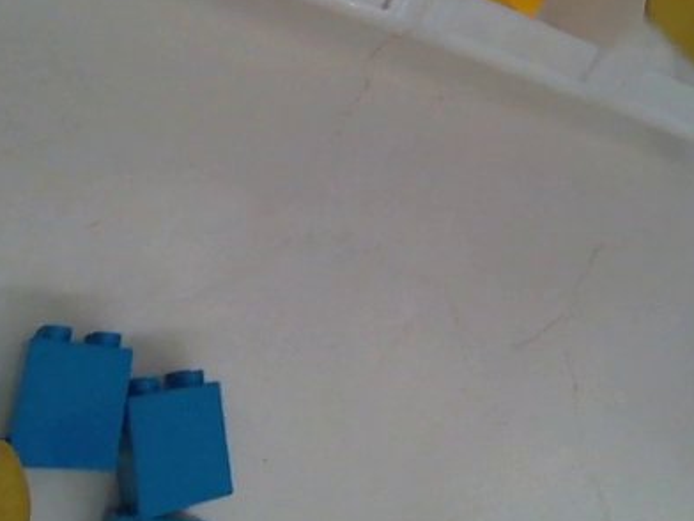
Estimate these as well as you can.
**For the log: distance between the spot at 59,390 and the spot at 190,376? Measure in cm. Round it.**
Approx. 4 cm

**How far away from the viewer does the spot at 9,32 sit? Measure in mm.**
Approx. 254 mm

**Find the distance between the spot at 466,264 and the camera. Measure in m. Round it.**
Approx. 0.34 m

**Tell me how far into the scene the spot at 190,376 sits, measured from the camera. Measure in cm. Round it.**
Approx. 24 cm

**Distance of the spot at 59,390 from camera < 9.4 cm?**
No

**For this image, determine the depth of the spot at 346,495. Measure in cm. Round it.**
Approx. 29 cm

